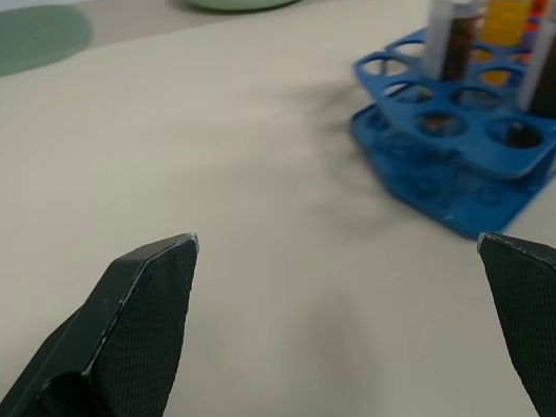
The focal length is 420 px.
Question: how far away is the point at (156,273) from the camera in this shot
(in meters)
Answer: 0.077

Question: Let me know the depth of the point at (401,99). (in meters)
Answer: 0.239

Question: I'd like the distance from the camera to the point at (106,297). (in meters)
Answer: 0.068

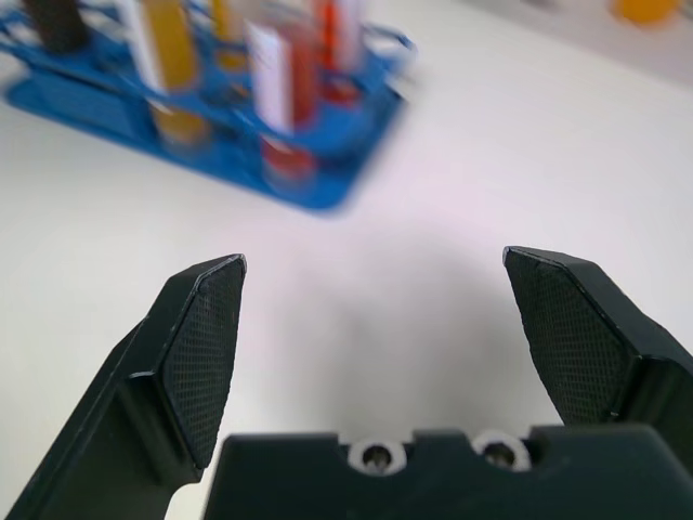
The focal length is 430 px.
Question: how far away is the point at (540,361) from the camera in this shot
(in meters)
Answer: 0.087

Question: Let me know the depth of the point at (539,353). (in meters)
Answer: 0.088

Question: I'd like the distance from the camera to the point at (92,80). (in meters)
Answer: 0.223

